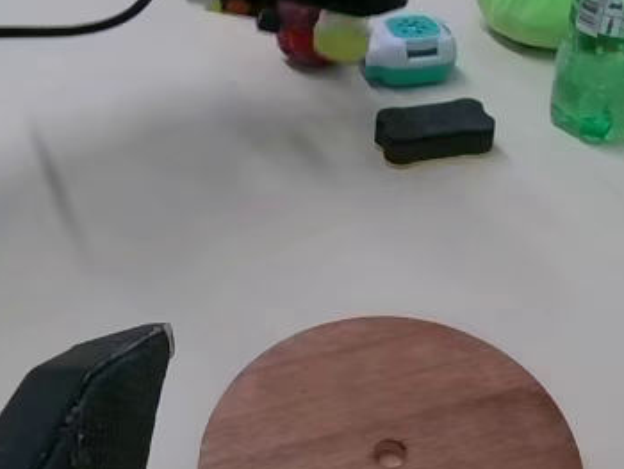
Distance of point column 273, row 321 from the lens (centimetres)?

32.2 cm

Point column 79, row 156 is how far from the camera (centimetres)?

43.4 cm

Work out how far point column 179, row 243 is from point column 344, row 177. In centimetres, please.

10.8 cm

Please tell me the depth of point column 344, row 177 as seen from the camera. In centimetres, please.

41.8 cm

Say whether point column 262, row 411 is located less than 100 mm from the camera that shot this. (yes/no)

No

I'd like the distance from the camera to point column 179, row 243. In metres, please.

0.370 m

